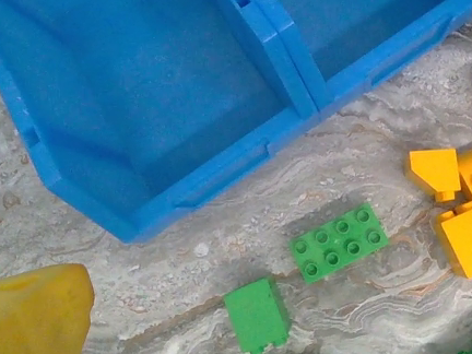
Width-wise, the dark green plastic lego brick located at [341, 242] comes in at 30 millimeters.
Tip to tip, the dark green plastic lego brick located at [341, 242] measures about 63 millimeters.
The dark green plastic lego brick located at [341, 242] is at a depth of 296 millimeters.
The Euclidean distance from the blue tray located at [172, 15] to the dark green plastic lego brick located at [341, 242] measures 236 millimeters.
